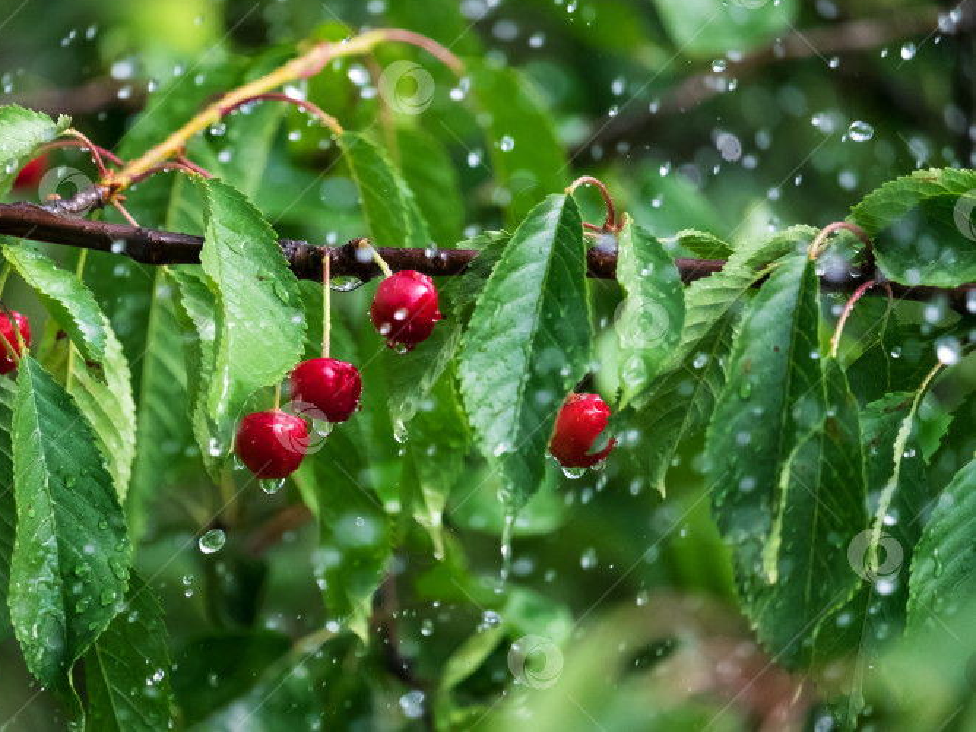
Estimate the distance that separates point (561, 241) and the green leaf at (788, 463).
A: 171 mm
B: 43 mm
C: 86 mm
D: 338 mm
C
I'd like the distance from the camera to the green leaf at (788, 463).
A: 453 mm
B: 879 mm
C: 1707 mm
A
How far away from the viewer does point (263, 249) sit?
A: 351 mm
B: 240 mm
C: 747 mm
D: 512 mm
D
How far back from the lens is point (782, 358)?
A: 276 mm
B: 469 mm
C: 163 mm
B
